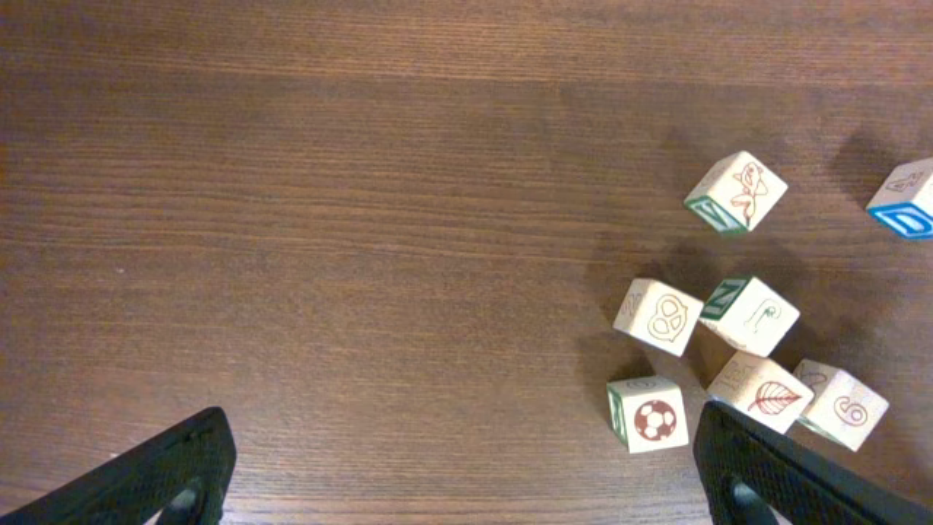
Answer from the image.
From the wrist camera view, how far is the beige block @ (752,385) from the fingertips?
20.6 centimetres

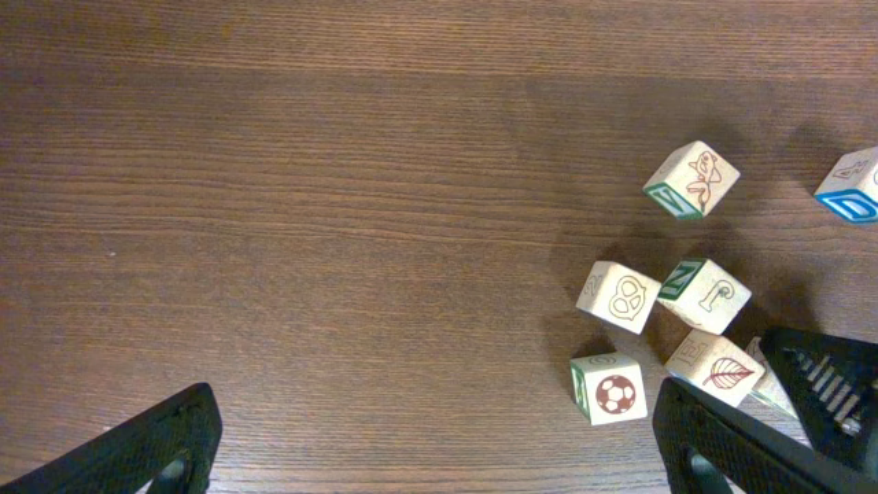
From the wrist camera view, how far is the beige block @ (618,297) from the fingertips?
17.4 centimetres

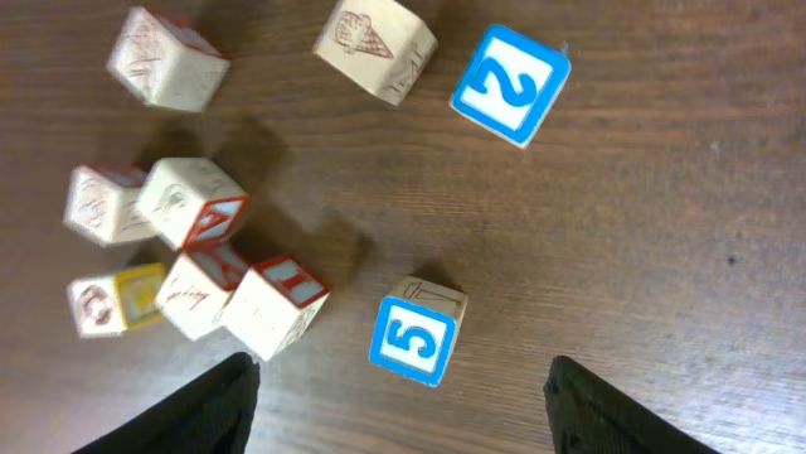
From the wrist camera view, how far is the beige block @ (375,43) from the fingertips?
11.5 centimetres

